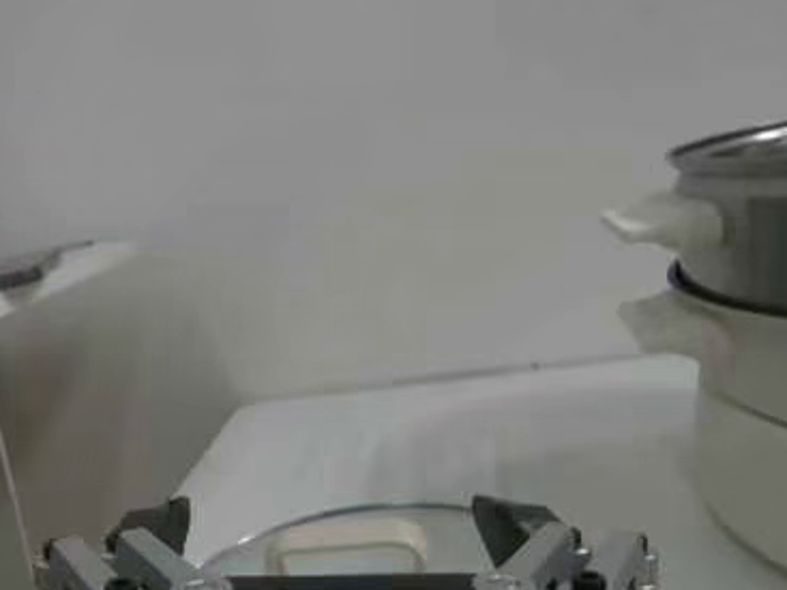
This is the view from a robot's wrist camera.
the smooth white plastic handle at (x=667, y=219) depth (from camera) = 361 mm
longest side of the smooth white plastic handle at (x=667, y=219) = 58 mm
